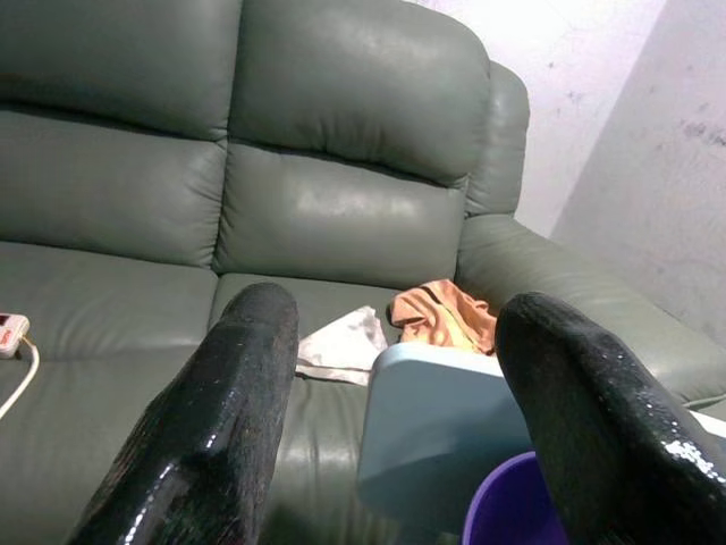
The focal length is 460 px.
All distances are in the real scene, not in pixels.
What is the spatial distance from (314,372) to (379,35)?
2.140 ft

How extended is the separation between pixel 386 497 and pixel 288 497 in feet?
0.394

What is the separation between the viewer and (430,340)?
829mm

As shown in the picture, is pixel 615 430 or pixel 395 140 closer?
pixel 615 430

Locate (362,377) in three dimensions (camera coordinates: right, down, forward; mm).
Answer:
(-11, 160, 718)

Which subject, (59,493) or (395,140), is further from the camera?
(395,140)

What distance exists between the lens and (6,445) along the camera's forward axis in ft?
1.532

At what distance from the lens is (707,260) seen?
108.5 cm

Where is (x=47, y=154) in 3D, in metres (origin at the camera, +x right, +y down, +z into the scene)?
(-0.579, -0.214, 0.824)

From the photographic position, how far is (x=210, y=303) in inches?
31.18

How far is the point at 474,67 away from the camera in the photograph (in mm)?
1002

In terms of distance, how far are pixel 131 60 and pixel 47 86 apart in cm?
15.7

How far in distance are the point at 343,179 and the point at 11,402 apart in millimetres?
652

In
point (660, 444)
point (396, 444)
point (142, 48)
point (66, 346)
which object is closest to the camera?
point (660, 444)

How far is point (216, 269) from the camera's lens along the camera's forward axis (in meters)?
0.903

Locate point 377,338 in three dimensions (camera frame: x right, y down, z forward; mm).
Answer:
(13, 112, 805)

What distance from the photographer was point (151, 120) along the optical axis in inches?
33.78

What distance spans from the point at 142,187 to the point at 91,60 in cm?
23.3

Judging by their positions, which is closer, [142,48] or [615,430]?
[615,430]

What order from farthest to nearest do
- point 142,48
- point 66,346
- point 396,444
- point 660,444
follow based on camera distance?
1. point 142,48
2. point 66,346
3. point 396,444
4. point 660,444

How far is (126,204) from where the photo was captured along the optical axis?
0.837 metres

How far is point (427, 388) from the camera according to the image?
1.370 feet

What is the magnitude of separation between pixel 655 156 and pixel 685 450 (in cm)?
143.6
